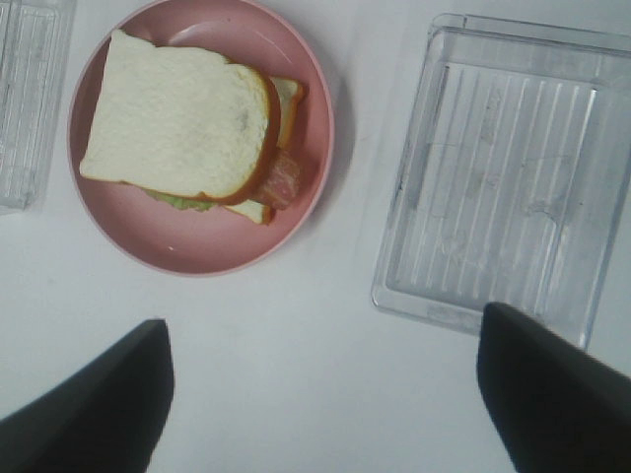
Should the camera pan right to bring the sandwich to the centre of the shot? Answer in JSON.
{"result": "no"}
Suppose a robot drags the sandwich a little to the right. Relative to the image, is that toward the centre or away from the centre? Answer in JSON.
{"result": "toward the centre"}
